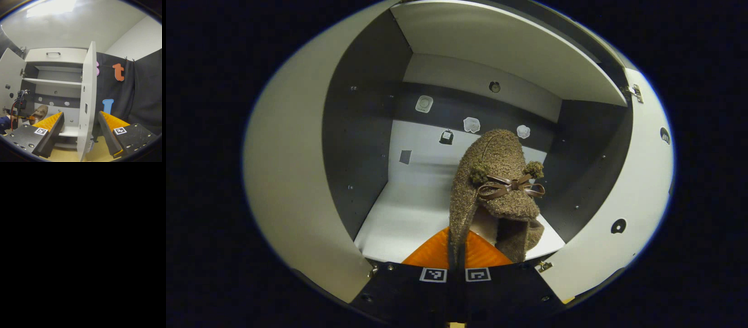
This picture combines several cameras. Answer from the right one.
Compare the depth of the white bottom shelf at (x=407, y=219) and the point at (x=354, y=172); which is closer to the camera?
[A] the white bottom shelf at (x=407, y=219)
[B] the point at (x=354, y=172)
B
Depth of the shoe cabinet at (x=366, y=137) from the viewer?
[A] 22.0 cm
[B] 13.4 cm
A
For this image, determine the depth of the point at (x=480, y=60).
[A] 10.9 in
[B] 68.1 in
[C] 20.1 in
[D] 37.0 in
A
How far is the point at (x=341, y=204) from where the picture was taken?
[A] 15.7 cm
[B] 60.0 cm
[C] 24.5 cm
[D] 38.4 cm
A
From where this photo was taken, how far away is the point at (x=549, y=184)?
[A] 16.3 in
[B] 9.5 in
A
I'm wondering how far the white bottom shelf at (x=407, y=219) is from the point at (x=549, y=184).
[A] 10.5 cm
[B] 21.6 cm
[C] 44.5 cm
C
